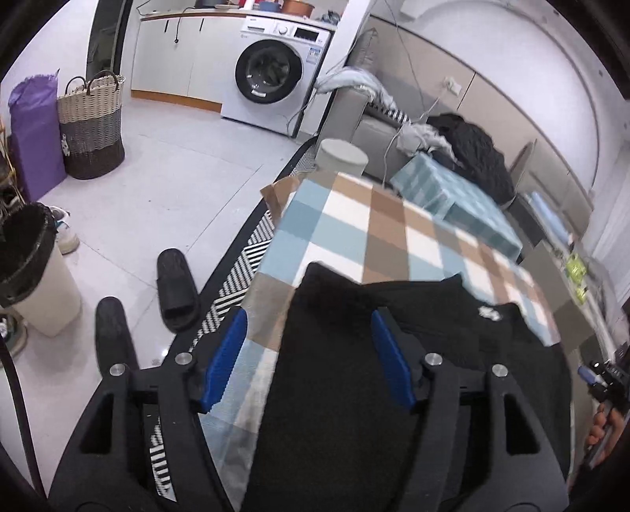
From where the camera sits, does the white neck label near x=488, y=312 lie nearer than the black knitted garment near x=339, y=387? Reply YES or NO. NO
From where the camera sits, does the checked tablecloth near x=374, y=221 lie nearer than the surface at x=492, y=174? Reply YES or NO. YES
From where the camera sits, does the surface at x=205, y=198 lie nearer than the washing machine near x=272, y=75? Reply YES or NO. YES
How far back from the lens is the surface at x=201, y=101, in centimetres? around 187.5 centimetres
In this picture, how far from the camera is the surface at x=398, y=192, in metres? around 1.507 metres
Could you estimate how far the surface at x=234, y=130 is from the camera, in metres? around 1.759 metres
